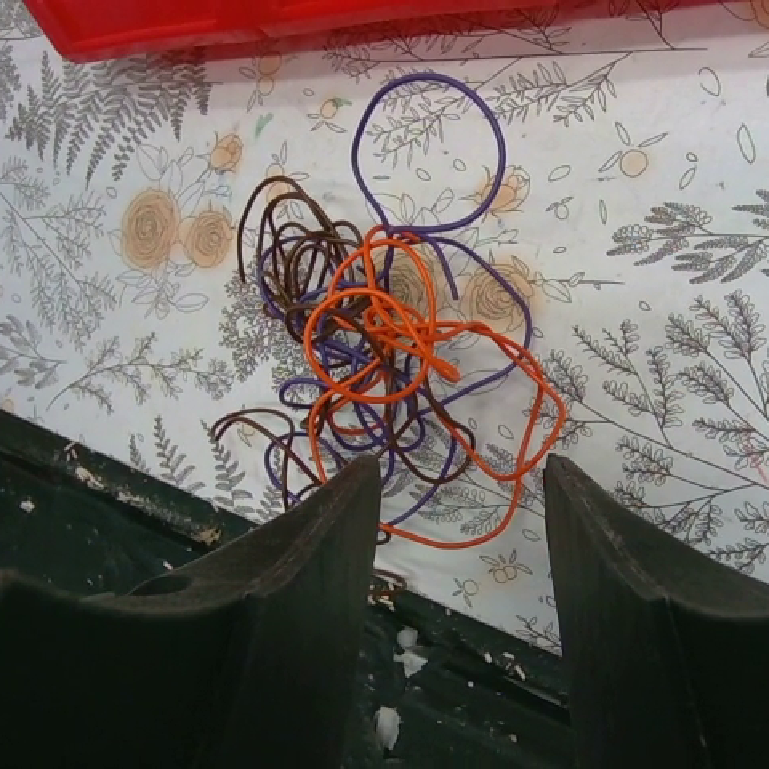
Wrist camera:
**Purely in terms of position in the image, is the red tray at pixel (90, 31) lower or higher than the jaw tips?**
Higher.

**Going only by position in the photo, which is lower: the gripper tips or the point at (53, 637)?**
The point at (53, 637).

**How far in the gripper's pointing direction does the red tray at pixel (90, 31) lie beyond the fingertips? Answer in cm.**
21.7cm.

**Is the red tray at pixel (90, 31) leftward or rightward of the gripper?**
Left.

